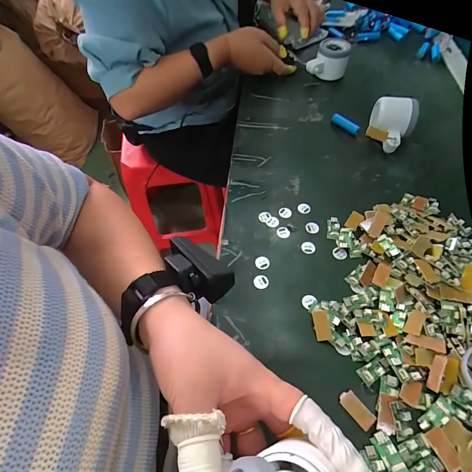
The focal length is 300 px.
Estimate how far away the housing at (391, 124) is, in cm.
48.4
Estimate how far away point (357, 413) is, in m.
0.267
